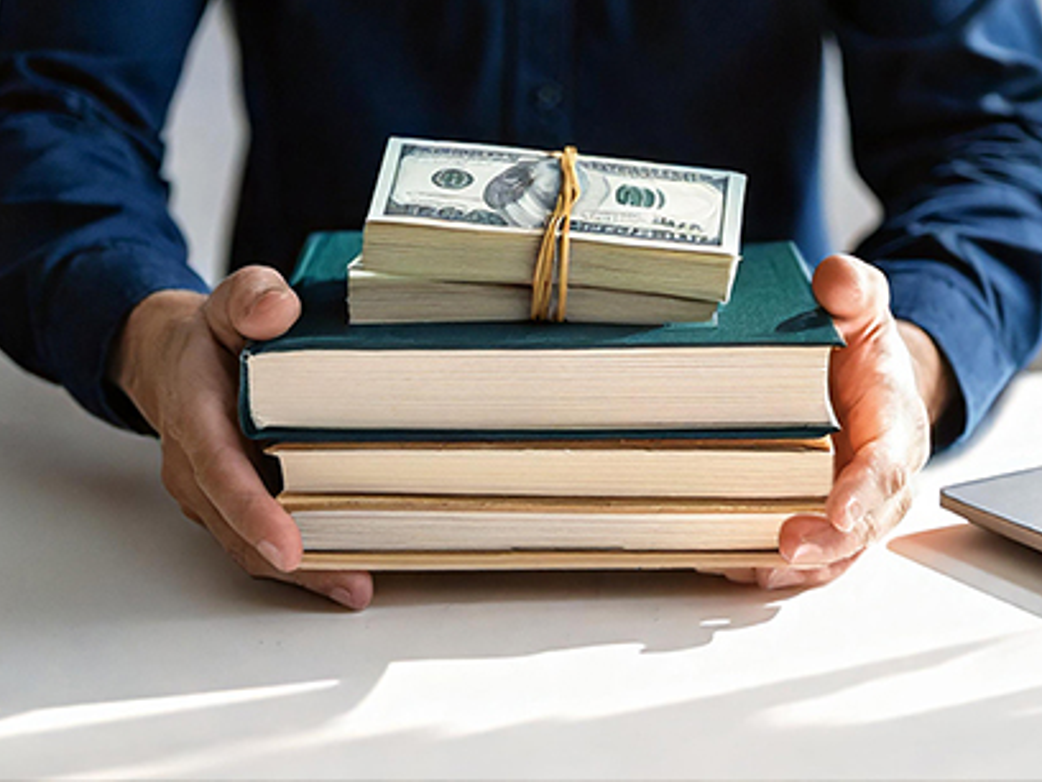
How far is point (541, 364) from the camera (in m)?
0.851
